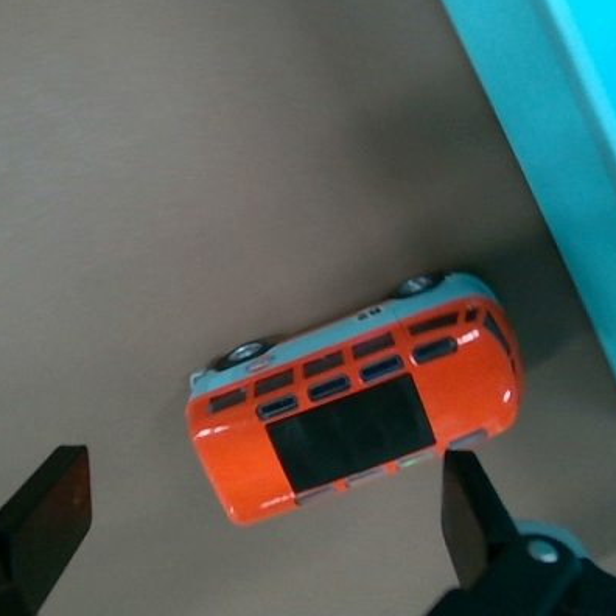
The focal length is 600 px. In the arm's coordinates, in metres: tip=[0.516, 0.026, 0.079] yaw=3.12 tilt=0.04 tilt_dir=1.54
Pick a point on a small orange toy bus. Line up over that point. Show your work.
Small orange toy bus: pixel (302, 417)
Going straight down, the gripper lands at: (277, 410)
Gap right in the picture ≈ 0.008 m
Gap up in the picture ≈ -0.003 m
Picture right, in the arm's axes = (cos(yaw), sin(yaw)) = (cos(3.12), sin(3.12)) = (-1.000, 0.022)
Picture up, in the arm's axes = (-sin(yaw), cos(yaw)) = (-0.022, -1.000)
Move = gap right × picture right + gap up × picture up = 0.008 × (-1.000, 0.022) + (-0.003) × (-0.022, -1.000) = (-0.008, 0.003) m
Goal = tip + move = (0.516, 0.026) + (-0.008, 0.003) = (0.508, 0.029) m
Distance to move = √((-0.008)² + 0.003²) = 0.009 m
Lined up before the move (within 0.02 m)? 0.009 < 0.02, so yes
